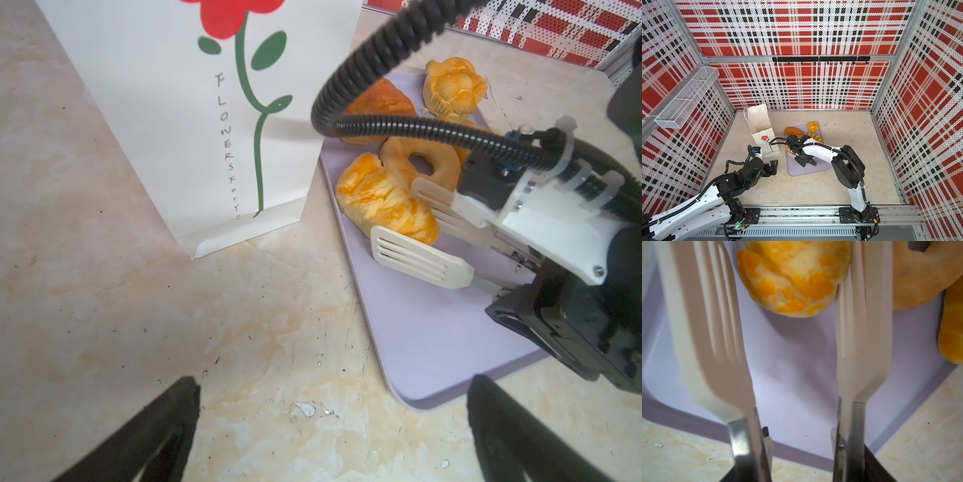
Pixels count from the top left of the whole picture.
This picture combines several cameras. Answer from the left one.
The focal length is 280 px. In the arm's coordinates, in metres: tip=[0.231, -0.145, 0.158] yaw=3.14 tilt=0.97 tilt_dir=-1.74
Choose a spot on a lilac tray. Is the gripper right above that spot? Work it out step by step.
Lilac tray: pixel (424, 332)
Where the gripper would land: (286, 392)
Gap right in the picture: about 0.130 m
Gap up in the picture: about 0.046 m
Picture right, in the arm's axes = (cos(yaw), sin(yaw)) = (cos(3.14), sin(3.14)) = (-1.000, 0.002)
Picture up, in the arm's axes = (-sin(yaw), cos(yaw)) = (-0.002, -1.000)
Move = gap right * picture right + gap up * picture up = 0.130 * (-1.000, 0.002) + 0.046 * (-0.002, -1.000) = (-0.130, -0.046) m
Goal = tip + move = (0.231, -0.145) + (-0.130, -0.046) = (0.101, -0.191) m
Distance to move = sqrt((-0.130)^2 + (-0.046)^2) = 0.138 m
Lined up (within 0.02 m)? 0.138 >= 0.02, so no
